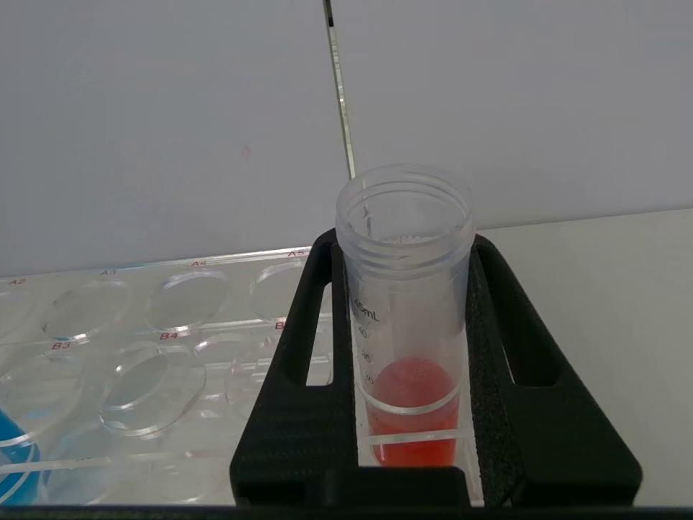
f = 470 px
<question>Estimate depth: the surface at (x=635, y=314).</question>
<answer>Close to 9.7 inches.</answer>
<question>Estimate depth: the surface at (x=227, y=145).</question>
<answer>Close to 10.4 inches.</answer>
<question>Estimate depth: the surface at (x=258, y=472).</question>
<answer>Close to 2.6 inches.</answer>
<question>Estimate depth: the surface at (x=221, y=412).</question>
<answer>Close to 8.9 inches.</answer>
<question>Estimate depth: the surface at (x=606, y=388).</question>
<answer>Close to 8.5 inches.</answer>
